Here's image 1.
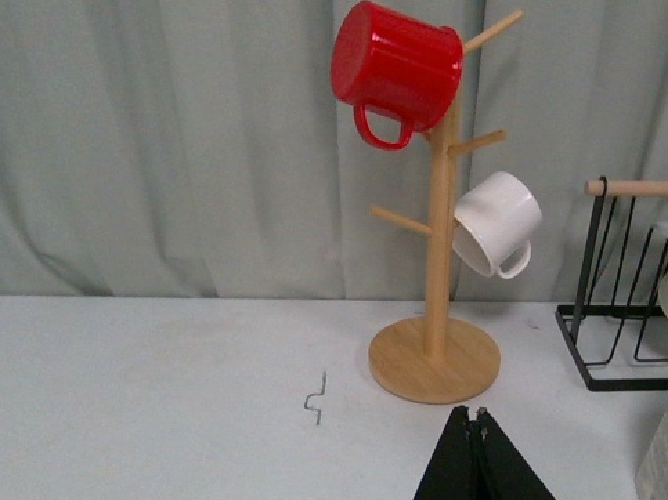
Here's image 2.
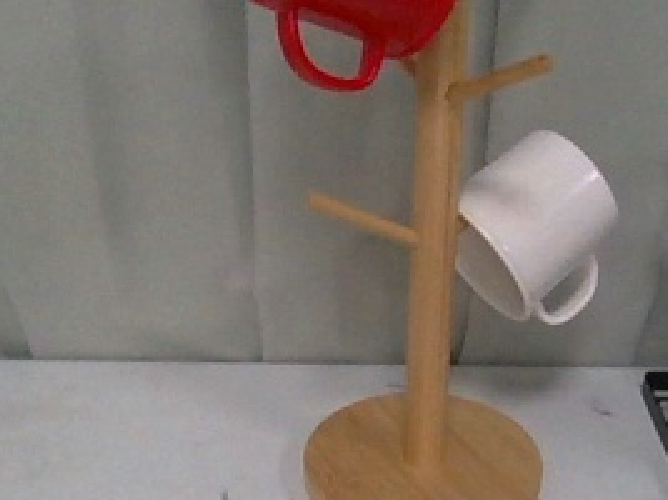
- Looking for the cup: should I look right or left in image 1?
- Right
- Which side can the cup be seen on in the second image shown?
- Right
